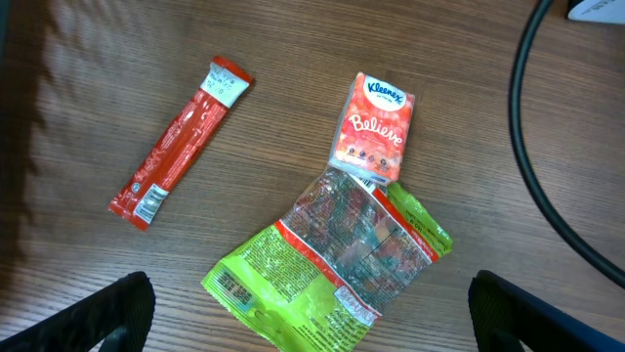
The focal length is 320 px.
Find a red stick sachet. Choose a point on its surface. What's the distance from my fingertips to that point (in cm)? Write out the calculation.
Where the fingertips would meet: pixel (310, 288), depth ≈ 9.5 cm
Red stick sachet: pixel (135, 204), depth ≈ 25.2 cm
Ahead = object depth - fingertip depth = 25.2 - 9.5 = 15.7 cm
Right of the fingertips ≈ -14.1 cm
Down from the fingertips ≈ -1.1 cm
Total distance = √(ahead² + right² + down²) = √(15.7² + (-14.1)² + (-1.1)²) = 21.1 cm
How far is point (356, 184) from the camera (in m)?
0.252
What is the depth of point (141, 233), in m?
0.261
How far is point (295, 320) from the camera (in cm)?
26.5
